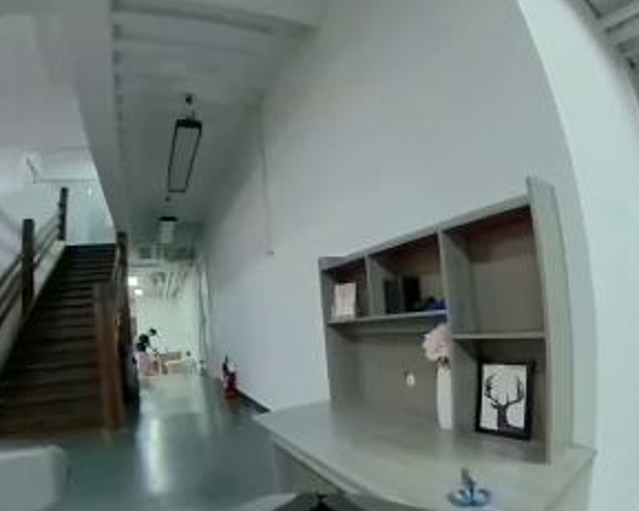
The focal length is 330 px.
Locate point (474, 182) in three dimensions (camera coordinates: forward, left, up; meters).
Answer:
(0.913, -0.432, 0.218)

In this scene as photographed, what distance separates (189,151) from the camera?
2.685 m

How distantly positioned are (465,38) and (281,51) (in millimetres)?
1659

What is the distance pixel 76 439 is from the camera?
6.761 feet

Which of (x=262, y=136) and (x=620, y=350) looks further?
(x=262, y=136)

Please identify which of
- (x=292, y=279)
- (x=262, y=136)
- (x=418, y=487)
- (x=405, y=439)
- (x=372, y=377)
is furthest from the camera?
(x=262, y=136)

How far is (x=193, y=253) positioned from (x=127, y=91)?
2.732 metres

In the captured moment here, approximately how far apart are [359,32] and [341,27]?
7.59 inches

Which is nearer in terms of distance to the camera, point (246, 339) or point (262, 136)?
point (262, 136)

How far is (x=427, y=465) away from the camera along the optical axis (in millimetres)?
599

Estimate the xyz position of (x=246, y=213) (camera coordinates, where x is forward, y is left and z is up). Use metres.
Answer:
(2.925, 0.631, 0.376)

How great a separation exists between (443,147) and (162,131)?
2764mm

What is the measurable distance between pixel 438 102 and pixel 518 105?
0.958 ft

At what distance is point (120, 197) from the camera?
365.7 centimetres

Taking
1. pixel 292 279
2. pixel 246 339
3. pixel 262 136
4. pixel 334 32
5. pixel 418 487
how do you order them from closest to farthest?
pixel 418 487, pixel 334 32, pixel 292 279, pixel 262 136, pixel 246 339

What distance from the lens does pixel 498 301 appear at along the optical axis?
31.69 inches

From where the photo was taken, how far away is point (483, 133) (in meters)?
0.885

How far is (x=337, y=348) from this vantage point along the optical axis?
1307 mm

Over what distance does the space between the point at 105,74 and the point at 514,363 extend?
2692mm

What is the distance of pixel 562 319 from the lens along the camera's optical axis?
1.974 ft

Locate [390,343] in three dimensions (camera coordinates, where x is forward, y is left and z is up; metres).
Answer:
(1.165, -0.260, -0.316)

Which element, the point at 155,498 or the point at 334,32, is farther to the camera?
the point at 334,32

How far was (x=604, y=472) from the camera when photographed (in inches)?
20.05
